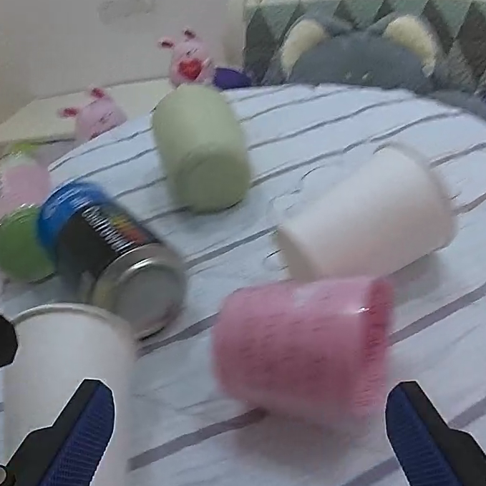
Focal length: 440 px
After the pink cup near (297, 350) and the green cup near (197, 133) trade places, the pink cup near (297, 350) ends up on which side of where it started in the image, left or right?
(1) left
(2) right
-> (1)
After mirroring the image left-to-right, which would appear higher, the white paper cup near (384, 217) or the green cup near (197, 133)?
(1) the white paper cup
(2) the green cup
-> (2)
Taking horizontal pixel position as a number rising toward the right, does the green cup near (197, 133) score higher than the white paper cup near (384, 217)?
(1) no
(2) yes
-> (1)
A scanner reads this picture one horizontal line at a time, beginning with the bottom line. Which of the green cup near (197, 133) or the pink cup near (297, 350) does it reach first?
(1) the pink cup
(2) the green cup
-> (1)
Assuming the lens faces south, is the pink cup near (297, 350) east or west of the white paper cup near (384, 217)?
(1) east
(2) west
-> (1)
